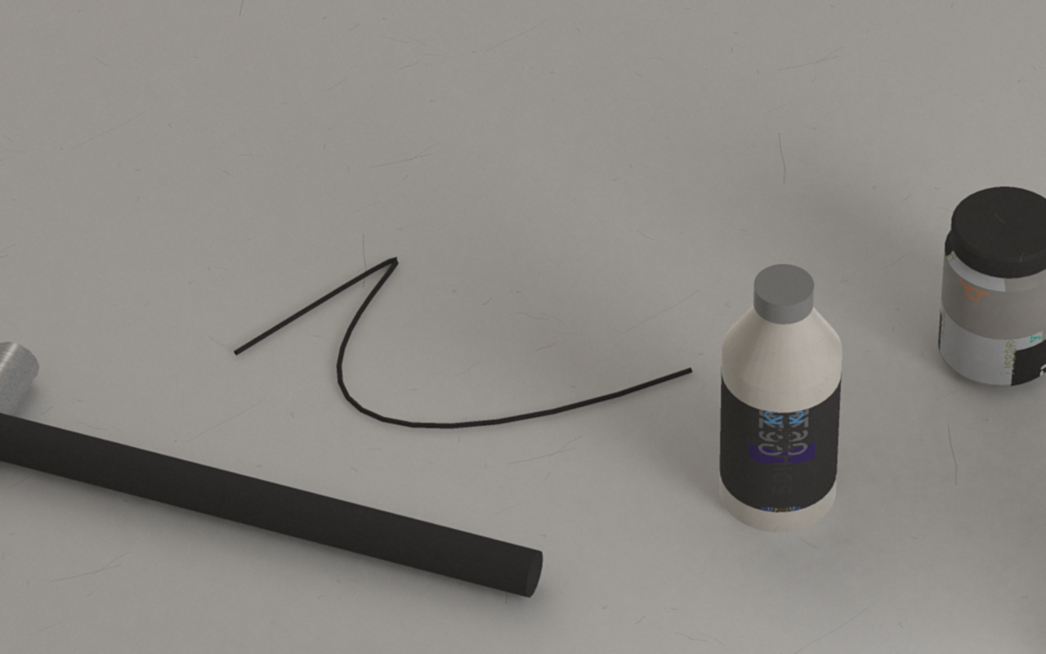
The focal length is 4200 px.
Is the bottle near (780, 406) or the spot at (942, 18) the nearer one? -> the bottle near (780, 406)
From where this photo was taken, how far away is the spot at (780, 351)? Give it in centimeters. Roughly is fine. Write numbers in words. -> two hundred nine centimetres
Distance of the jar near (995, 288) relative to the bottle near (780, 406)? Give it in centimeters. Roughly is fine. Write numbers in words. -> fifteen centimetres
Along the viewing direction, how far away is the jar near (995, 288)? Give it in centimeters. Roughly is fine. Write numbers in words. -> two hundred eighteen centimetres
